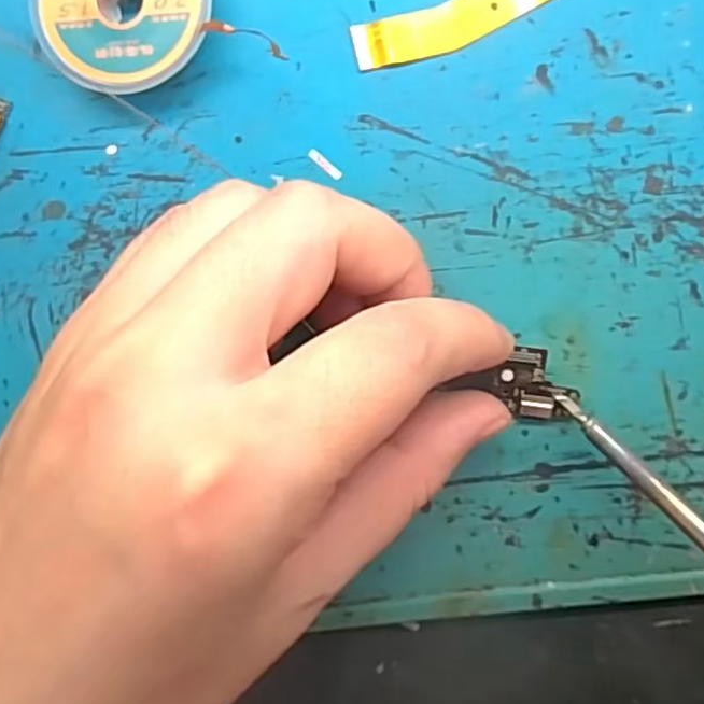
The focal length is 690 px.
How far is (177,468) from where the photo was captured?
114mm

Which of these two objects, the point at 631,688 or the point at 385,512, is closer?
the point at 385,512

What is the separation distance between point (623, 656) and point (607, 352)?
3.04 inches

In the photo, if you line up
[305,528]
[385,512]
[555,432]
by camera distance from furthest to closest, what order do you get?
[555,432], [385,512], [305,528]

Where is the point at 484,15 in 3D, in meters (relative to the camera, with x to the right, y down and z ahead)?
(0.034, -0.086, 0.164)

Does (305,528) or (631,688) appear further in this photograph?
(631,688)

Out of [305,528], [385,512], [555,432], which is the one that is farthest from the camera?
[555,432]

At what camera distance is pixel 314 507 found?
0.406 ft

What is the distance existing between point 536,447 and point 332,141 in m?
0.094

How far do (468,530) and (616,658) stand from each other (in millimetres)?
49

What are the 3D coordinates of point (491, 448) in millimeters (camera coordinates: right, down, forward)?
(36, 23, 186)

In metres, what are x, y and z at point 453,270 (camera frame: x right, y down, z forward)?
(0.026, -0.022, 0.178)

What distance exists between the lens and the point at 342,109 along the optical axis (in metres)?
0.172

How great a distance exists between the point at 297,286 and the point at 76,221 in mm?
81

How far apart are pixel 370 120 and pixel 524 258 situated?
0.053 meters

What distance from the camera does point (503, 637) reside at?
0.199m

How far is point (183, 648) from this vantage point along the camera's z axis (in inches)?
5.03

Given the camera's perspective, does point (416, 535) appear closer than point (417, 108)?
No

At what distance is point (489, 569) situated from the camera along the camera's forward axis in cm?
19.2

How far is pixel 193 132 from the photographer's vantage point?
0.175 metres

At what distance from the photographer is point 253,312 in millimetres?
130

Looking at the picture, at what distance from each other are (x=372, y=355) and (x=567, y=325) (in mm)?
73

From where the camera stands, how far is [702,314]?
0.176m
